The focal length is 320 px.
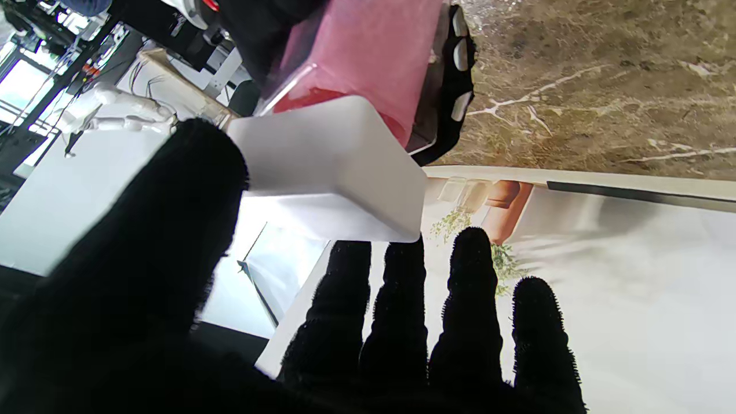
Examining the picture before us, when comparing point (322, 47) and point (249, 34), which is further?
point (249, 34)

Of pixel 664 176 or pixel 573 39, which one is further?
pixel 664 176

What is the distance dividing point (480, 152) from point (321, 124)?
61.1 cm

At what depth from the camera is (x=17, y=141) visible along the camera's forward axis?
2.63m

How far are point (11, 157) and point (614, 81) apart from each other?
4.00m

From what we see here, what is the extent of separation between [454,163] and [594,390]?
50.5 cm

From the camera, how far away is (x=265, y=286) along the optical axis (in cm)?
254.5

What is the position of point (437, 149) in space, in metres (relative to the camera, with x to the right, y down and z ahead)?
(0.031, -0.025, 0.138)

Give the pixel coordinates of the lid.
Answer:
(328, 173)

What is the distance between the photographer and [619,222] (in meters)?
0.54

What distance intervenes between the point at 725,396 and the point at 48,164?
4.16 metres

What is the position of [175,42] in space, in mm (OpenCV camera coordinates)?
(-1362, -1167, 2270)

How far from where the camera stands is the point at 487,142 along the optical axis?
23.64 inches

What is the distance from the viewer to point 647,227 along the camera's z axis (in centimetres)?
50.9

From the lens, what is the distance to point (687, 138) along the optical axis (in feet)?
1.19

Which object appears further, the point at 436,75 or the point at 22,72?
the point at 22,72

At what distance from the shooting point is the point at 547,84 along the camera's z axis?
0.40 m

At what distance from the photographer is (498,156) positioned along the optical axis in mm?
630

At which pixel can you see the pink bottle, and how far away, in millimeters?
(369, 51), 115 millimeters
